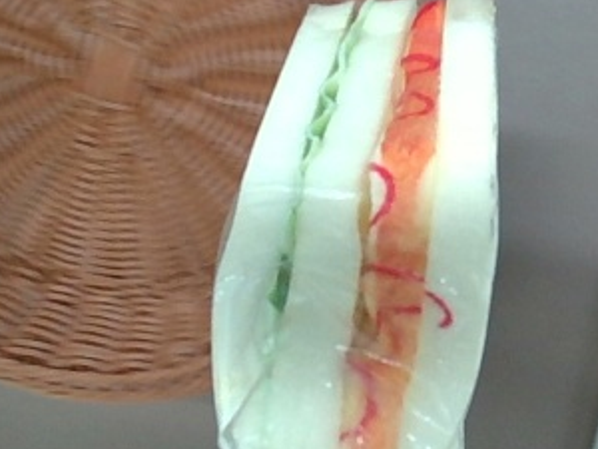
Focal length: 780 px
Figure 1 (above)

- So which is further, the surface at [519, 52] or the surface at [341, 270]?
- the surface at [519, 52]
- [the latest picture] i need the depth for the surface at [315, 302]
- 5.3 inches
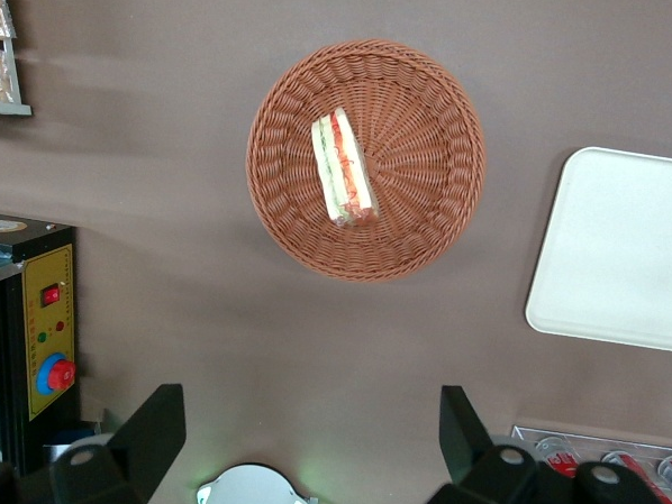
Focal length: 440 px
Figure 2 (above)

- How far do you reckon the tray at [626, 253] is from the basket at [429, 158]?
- 12.1 inches
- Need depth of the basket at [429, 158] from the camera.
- 22.2 inches
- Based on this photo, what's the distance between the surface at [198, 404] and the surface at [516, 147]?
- 24.1 inches
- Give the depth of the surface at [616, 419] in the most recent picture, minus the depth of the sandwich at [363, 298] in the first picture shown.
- 20.7 inches
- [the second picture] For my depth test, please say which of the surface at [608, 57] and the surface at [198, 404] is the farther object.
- the surface at [198, 404]
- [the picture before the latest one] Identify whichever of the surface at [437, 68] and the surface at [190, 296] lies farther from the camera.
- the surface at [190, 296]
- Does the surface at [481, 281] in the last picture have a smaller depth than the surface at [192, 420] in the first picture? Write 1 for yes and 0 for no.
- 0
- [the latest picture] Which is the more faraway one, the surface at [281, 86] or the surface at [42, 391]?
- the surface at [42, 391]
